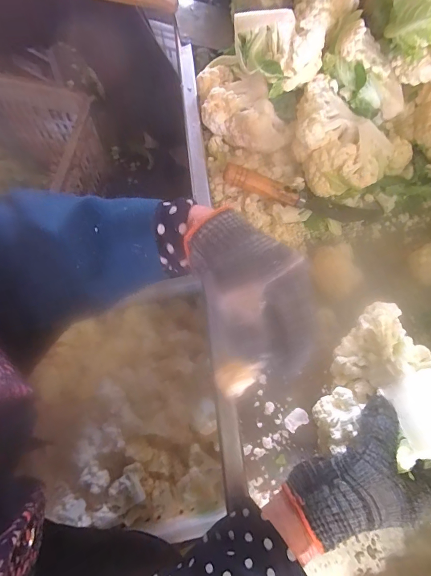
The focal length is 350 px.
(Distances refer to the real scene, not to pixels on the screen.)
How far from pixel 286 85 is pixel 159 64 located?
489mm

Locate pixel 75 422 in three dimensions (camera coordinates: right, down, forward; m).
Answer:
(-0.213, 0.204, 0.539)

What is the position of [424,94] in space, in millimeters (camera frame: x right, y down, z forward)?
(260, -240, 423)

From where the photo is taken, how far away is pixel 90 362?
58.0cm

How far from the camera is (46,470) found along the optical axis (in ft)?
1.674

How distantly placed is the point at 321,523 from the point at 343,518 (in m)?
0.017

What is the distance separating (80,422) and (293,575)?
38.7 cm

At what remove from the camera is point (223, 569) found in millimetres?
265

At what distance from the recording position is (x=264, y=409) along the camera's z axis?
1.283 feet

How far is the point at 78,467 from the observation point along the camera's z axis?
0.512 m

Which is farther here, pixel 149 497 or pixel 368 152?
pixel 149 497

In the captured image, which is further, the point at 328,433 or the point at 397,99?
the point at 397,99

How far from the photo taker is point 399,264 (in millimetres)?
447

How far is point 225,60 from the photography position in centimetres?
44.2

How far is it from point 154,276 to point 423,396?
245 millimetres

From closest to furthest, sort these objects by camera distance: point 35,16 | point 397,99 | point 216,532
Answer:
point 216,532 < point 397,99 < point 35,16

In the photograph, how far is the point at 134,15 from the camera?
648 mm

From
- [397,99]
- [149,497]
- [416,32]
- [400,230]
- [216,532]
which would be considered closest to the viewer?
[216,532]

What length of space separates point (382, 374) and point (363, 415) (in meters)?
0.040

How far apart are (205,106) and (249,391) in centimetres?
34.2

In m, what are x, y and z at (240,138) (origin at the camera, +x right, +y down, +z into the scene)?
(0.031, -0.184, 0.430)

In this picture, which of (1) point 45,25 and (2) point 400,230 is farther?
(1) point 45,25

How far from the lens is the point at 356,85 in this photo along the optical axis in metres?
0.394
